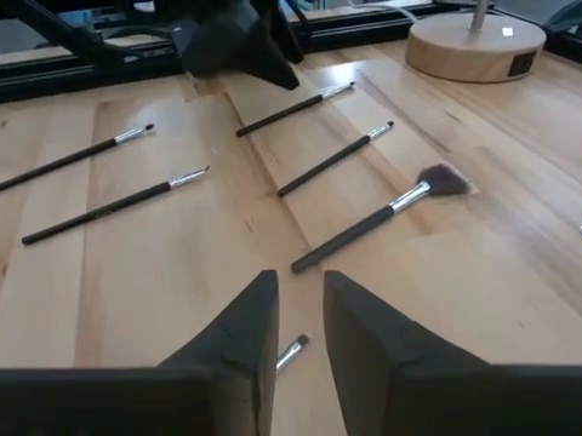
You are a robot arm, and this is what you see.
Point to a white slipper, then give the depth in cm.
This image doesn't seem to have a white slipper in it.
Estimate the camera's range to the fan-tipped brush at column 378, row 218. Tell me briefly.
Maybe 25.9 cm.
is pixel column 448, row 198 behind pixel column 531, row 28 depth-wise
no
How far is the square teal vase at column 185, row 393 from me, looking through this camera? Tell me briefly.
I don't see a square teal vase.
